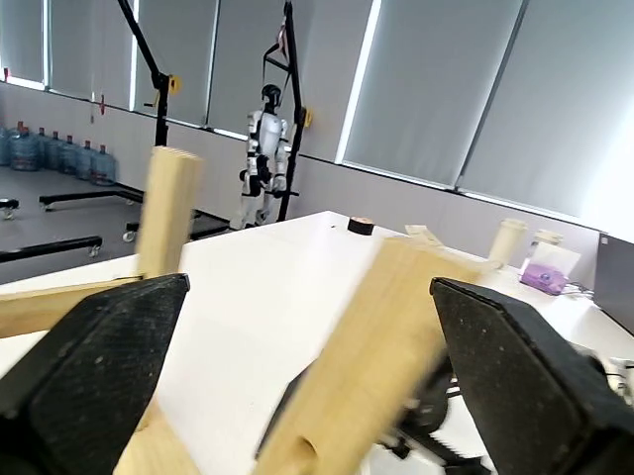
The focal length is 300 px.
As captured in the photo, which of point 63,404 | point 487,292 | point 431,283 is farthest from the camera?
point 431,283

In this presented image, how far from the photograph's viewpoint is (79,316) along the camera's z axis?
6.3 centimetres

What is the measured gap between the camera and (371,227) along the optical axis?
1.124 meters

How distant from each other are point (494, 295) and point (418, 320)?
47 mm

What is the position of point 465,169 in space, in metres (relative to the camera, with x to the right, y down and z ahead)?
(1.038, -0.631, 2.107)

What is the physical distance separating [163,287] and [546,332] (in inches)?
3.69

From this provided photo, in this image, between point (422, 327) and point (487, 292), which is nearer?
point (487, 292)

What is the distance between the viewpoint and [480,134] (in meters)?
2.022

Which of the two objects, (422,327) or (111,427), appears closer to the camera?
(111,427)

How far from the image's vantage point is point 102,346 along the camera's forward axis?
60 millimetres

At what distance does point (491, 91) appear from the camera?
194.4cm

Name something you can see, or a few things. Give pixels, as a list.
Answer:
- blurred pale leg [362,371]

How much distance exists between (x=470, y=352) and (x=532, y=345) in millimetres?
21

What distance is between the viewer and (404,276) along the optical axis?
0.426 ft

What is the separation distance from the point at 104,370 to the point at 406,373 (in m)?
0.101

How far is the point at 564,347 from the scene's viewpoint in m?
0.057

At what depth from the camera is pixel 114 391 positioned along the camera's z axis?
0.209ft

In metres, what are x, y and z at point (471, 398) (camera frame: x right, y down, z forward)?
(0.038, 0.034, 0.075)
